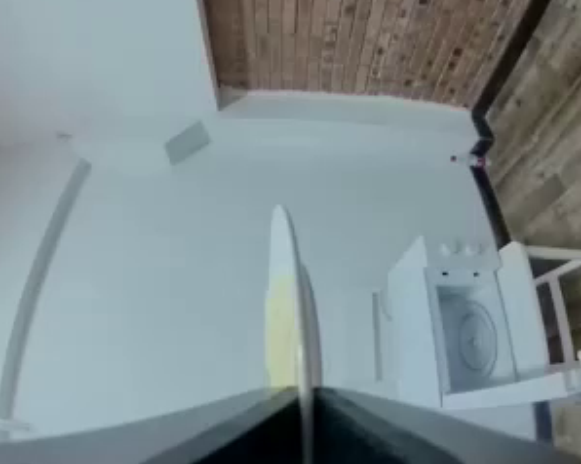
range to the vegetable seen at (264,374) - No vegetable in this image.
open microwave (x, y) - (472,330)
est. distance the spot at (355,195) to the spot at (344,158) - 216 millimeters.
measured depth of the spot at (570,88) - 778 millimeters.
